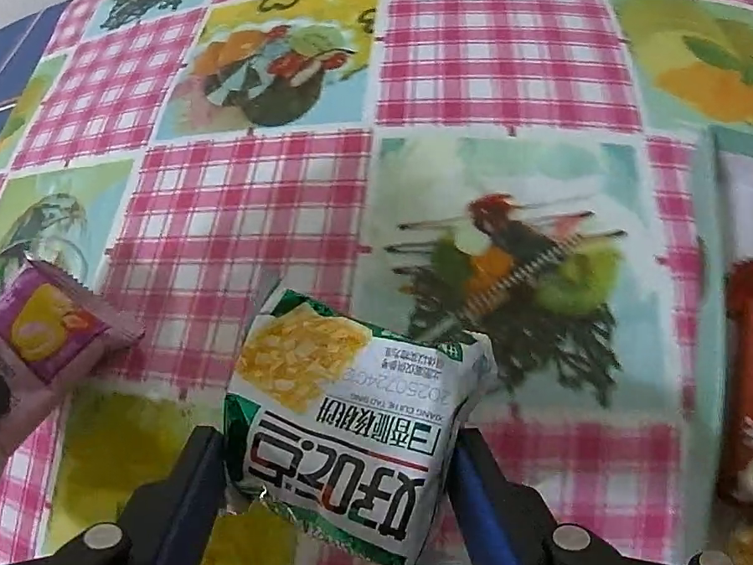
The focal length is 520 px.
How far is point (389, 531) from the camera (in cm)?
9.8
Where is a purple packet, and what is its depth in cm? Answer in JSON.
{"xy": [48, 329], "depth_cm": 18.3}
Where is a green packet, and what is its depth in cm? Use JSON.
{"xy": [346, 416], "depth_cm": 11.0}
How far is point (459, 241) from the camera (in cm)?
19.3
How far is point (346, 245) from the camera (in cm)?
20.4
